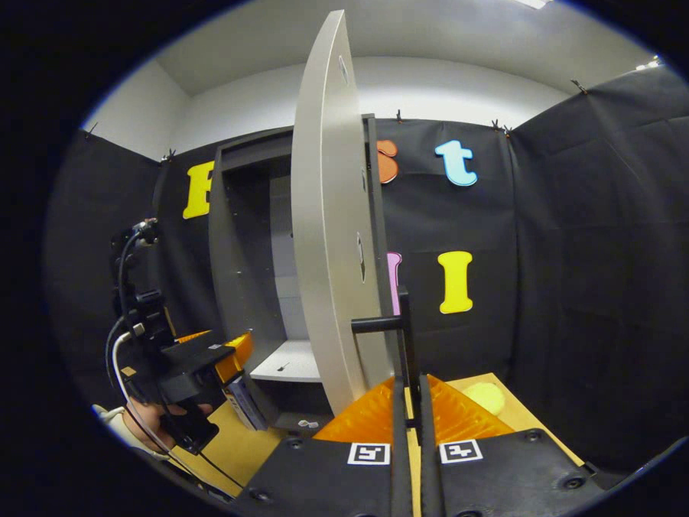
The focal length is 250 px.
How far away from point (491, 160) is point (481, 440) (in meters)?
1.25

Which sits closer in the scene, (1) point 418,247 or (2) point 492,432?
(2) point 492,432

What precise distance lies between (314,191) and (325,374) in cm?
10.4

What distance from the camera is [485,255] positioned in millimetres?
929

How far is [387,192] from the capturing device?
93.4 cm

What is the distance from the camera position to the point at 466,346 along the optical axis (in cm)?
93.8

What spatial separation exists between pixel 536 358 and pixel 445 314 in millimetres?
485

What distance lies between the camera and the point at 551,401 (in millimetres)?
564

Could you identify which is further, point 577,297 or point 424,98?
point 424,98

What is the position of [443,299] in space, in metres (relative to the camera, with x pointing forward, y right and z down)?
(0.943, 0.408, 0.195)

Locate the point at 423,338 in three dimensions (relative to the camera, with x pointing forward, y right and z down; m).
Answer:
(0.938, 0.318, 0.384)

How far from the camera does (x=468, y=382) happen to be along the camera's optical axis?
725 millimetres

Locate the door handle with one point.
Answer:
(402, 344)

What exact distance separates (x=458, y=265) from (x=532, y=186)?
52.5cm

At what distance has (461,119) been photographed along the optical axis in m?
0.98

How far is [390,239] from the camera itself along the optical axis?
3.065 feet

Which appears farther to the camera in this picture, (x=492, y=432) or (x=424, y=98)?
(x=424, y=98)

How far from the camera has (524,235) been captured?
850 mm
